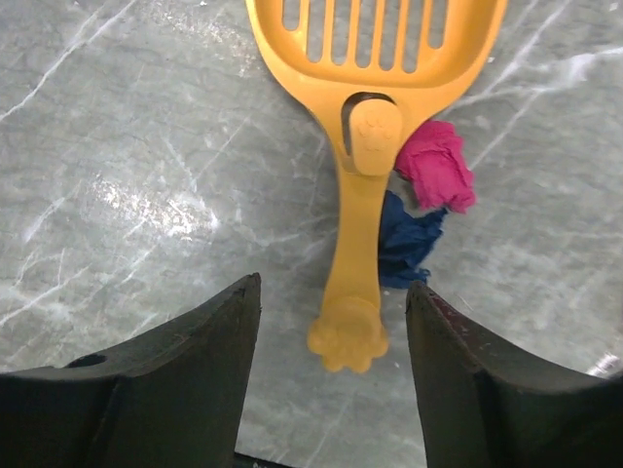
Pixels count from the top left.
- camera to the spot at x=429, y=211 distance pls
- 20.7 centimetres
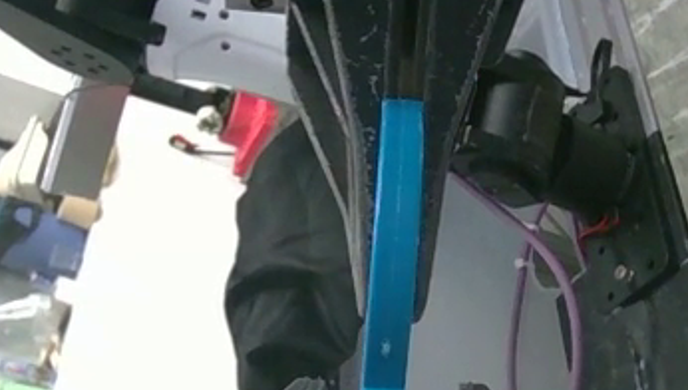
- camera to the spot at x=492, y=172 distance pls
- 55.7 centimetres
